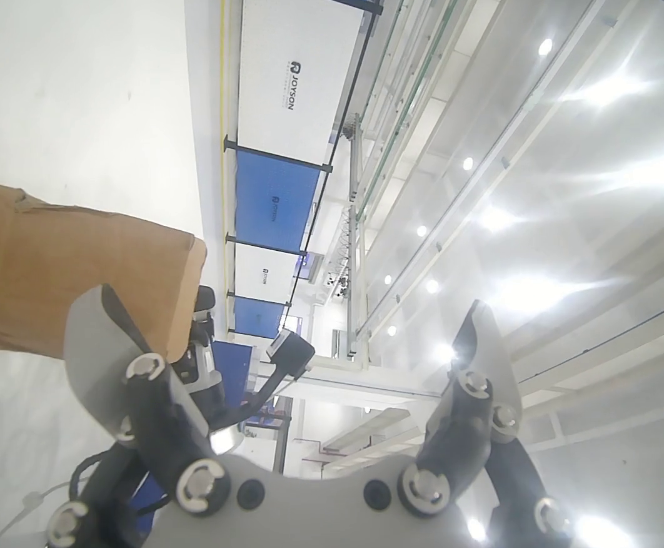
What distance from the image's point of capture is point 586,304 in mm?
4266

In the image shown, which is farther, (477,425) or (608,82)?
(608,82)

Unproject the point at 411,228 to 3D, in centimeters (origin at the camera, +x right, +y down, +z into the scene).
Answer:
(165.1, -95.0, 632.4)

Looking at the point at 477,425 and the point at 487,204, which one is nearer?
the point at 477,425

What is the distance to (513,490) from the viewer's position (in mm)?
70

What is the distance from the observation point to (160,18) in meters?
0.347

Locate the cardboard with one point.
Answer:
[55, 276]

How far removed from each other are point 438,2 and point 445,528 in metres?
6.342

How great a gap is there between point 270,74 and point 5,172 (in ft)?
10.156

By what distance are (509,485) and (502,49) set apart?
5875 mm

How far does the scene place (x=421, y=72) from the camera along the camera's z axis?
5.086m

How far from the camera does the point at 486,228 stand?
507.9 centimetres

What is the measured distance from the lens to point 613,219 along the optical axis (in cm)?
369.3

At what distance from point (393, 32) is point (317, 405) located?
7.590 m

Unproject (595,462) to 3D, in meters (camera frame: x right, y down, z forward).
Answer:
(4.294, 3.049, 4.556)

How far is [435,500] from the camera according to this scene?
0.056 m

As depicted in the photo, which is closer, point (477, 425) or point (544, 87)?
point (477, 425)

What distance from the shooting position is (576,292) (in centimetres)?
433.8
